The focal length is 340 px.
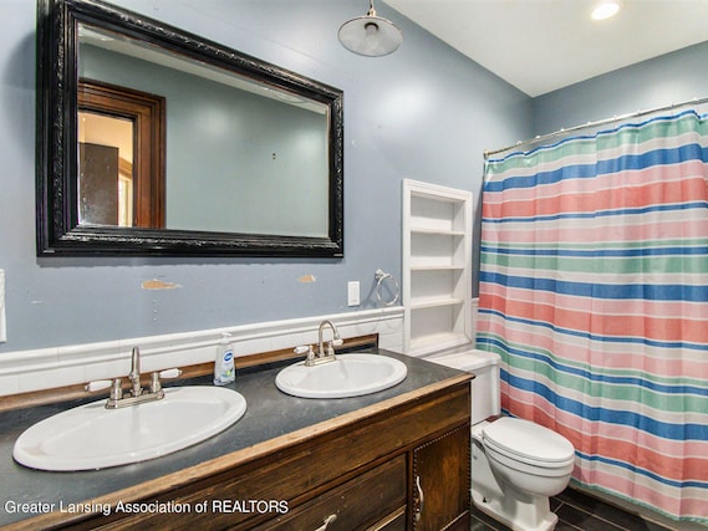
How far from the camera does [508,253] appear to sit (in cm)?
220

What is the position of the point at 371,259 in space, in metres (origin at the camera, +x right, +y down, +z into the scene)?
(0.09, -0.03, 1.79)

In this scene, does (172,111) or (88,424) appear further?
(172,111)

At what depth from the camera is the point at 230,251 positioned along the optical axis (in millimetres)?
1347

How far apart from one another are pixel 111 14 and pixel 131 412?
123 cm

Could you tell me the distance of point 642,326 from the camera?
1.62 m

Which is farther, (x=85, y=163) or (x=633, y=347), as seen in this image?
(x=633, y=347)

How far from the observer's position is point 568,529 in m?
1.67

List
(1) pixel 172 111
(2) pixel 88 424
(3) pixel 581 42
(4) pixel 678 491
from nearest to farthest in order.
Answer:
(2) pixel 88 424 < (1) pixel 172 111 < (4) pixel 678 491 < (3) pixel 581 42

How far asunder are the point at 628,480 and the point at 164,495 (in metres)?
2.07

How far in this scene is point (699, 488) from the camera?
1482mm

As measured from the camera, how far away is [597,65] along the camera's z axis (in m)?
2.41

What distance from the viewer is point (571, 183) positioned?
189cm

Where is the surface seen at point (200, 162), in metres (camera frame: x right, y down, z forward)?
(-0.57, -0.39, 1.31)

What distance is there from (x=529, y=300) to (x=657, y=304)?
24.0 inches

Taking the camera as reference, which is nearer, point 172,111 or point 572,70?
point 172,111

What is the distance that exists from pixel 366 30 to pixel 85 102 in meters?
0.98

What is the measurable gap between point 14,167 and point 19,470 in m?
0.80

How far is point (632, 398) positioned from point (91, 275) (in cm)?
234

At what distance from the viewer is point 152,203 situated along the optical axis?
3.96 feet

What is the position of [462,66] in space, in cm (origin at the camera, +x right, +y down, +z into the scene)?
(73, -134, 230)

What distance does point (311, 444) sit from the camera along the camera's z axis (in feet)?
2.95

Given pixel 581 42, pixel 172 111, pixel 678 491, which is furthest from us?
pixel 581 42
